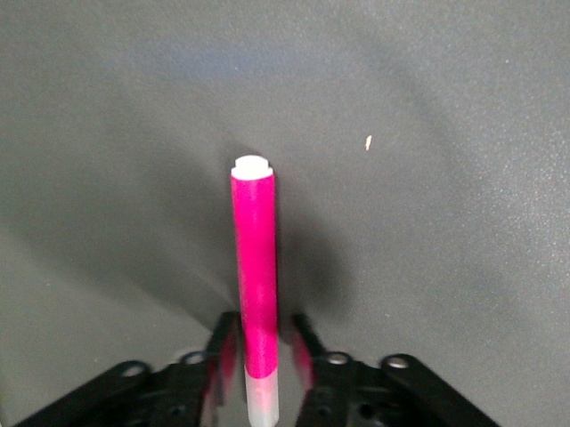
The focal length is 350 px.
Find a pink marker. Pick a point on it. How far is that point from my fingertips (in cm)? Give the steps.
Where the fingertips would meet: at (266, 347), depth: about 16.4 cm
Pink marker: at (252, 173), depth: about 11.9 cm
Ahead = object depth - fingertip depth = 11.9 - 16.4 = -4.5 cm
Right of the fingertips: about -0.2 cm
Down from the fingertips: about -7.7 cm
Total distance = sqrt(ahead^2 + right^2 + down^2) = sqrt((-4.5)^2 + (-0.2)^2 + (-7.7)^2) = 8.9 cm
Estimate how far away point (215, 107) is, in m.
0.125
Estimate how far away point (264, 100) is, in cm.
12.2
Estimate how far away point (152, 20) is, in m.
0.117
